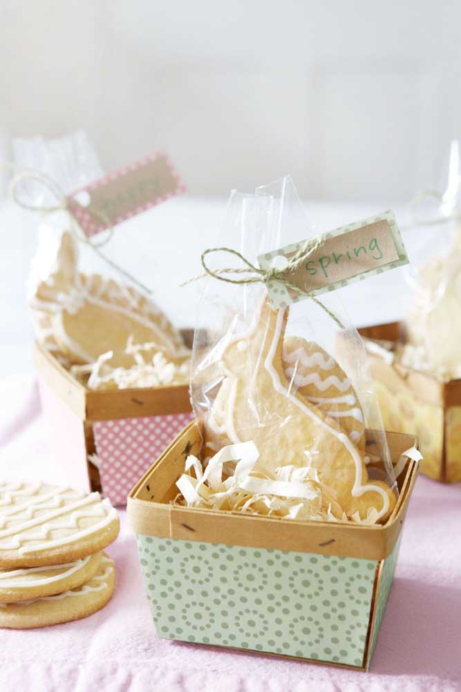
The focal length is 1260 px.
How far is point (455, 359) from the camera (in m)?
0.67
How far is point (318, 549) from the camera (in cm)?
46.2
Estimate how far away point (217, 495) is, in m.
0.49
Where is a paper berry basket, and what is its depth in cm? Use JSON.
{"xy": [264, 569], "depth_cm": 47.1}
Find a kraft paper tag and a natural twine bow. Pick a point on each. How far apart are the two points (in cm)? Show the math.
Kraft paper tag: at (338, 259), depth ≈ 50.7 cm
Natural twine bow: at (265, 272), depth ≈ 51.0 cm
Gap across the image ≈ 2.9 cm
Depth gap = 51.0 − 50.7 = 0.3 cm
Distance = √(gap across the image² + depth gap²) = √(2.9² + 0.3²) = 2.9 cm
